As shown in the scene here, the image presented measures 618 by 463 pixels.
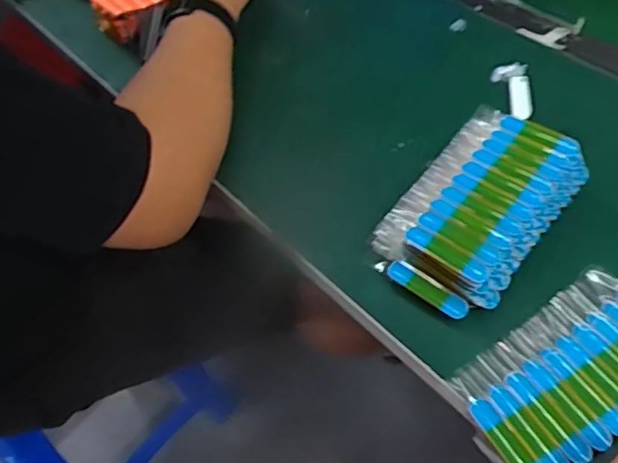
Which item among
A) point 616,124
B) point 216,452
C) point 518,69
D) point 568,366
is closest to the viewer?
point 568,366

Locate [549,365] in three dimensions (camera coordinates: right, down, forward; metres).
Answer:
(0.157, 0.087, 0.390)

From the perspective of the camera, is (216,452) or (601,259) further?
(216,452)

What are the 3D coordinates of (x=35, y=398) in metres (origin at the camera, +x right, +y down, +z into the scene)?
(-0.322, 0.196, 0.703)

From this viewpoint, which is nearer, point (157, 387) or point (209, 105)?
point (209, 105)

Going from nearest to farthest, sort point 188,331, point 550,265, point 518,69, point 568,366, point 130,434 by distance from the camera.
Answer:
point 568,366 < point 550,265 < point 518,69 < point 188,331 < point 130,434

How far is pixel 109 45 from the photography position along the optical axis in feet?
2.14

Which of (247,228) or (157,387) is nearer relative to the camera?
(247,228)

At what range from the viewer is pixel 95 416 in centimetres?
112.0

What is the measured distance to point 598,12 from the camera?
39.01 inches

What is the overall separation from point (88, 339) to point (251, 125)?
31.1cm

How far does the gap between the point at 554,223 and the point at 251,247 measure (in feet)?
1.07

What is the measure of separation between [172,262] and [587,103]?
426 mm

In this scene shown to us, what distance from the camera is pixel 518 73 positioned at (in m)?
0.57

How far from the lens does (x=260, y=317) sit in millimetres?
765

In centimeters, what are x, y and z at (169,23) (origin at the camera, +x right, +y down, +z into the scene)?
(-13.3, -19.8, 56.8)

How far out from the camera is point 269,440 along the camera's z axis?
108.1 cm

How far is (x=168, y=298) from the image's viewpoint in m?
0.66

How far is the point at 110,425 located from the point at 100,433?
0.03 metres

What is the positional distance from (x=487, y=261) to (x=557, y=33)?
1.092 ft

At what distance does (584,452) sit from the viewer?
354 mm

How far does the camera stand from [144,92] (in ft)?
1.72

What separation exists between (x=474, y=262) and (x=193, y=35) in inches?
13.18
